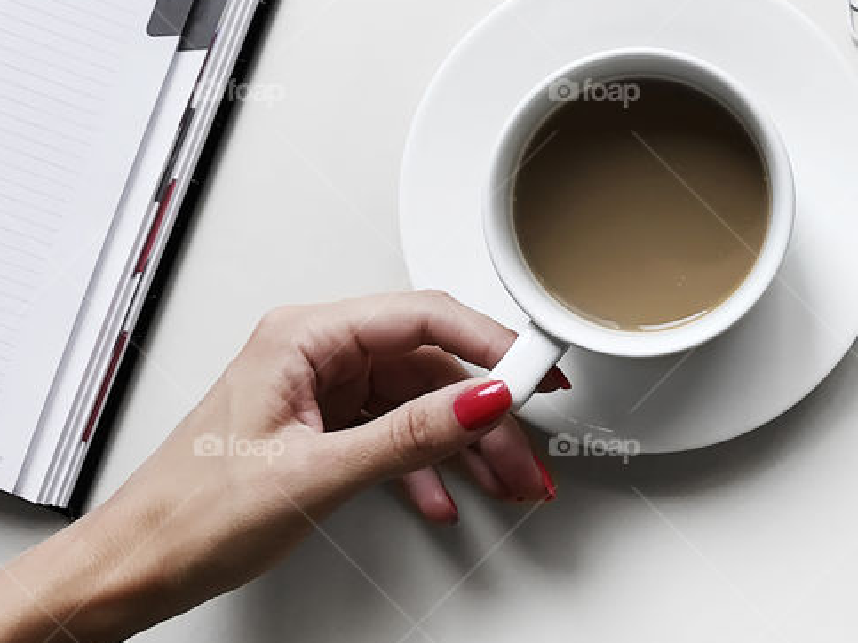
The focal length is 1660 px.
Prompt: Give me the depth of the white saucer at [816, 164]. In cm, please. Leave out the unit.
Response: 48.1

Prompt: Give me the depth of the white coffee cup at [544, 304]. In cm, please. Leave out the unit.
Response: 44.2

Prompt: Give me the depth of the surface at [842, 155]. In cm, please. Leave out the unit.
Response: 48.0

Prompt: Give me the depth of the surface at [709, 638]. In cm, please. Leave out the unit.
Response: 51.7

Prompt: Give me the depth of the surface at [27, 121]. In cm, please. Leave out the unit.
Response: 51.7

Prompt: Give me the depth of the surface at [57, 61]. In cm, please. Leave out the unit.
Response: 51.5

